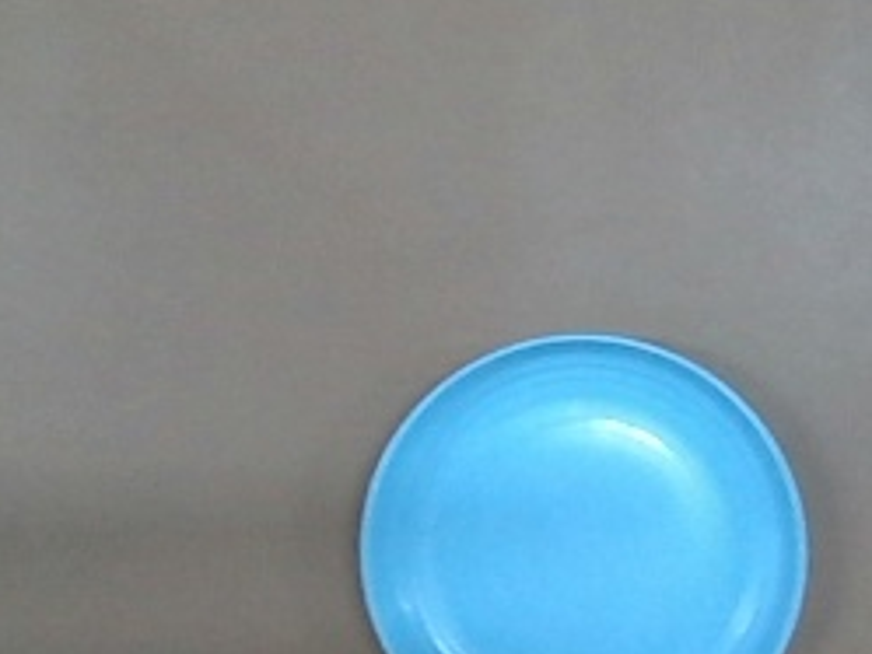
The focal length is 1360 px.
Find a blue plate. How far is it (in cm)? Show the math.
Location: (583, 554)
Endpoints: (358, 554), (807, 554)
Apparent size = 807 - 358 = 449 px
Actual size ~ 20.1 cm
Distance from the camera = focal length * actual size / apparent size = 1360 * 20.1 / 449 = 60.9 cm
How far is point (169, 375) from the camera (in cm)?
63.2
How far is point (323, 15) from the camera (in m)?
0.61
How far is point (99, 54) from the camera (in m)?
0.62
